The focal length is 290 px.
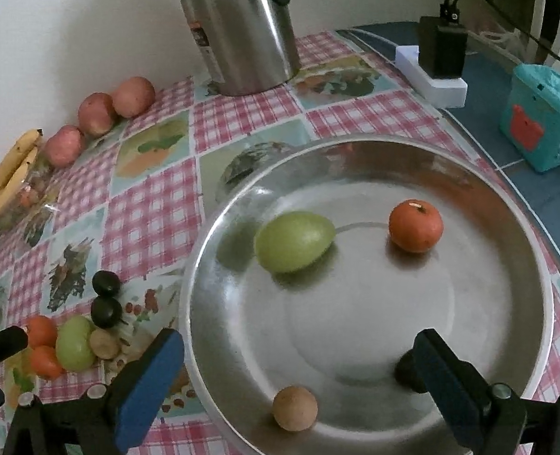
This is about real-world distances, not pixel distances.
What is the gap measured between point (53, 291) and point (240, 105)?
32.1 centimetres

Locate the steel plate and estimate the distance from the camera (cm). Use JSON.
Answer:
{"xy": [525, 230], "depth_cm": 13.4}

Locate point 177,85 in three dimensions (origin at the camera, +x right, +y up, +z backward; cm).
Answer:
(-18.1, 25.0, -43.2)

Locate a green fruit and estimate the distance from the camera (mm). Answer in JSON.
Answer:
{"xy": [294, 241], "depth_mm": 172}

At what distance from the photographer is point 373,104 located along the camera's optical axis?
277mm

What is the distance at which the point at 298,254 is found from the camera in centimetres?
17.1

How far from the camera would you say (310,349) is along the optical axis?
16.6cm

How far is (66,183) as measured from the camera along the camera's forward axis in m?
0.366

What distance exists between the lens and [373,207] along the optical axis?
20.8 cm

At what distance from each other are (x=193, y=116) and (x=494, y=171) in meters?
0.350

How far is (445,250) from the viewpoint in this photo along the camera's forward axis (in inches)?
6.93

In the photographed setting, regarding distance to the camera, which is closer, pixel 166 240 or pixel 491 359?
pixel 491 359

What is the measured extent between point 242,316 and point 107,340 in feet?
0.384

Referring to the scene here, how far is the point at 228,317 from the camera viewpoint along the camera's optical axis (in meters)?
0.183

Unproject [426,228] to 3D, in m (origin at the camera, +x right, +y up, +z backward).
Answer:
(0.090, 0.001, -0.160)

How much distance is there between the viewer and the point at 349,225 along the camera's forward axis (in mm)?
206

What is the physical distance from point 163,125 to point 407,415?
1.352 ft

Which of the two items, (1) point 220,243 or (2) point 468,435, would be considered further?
(1) point 220,243
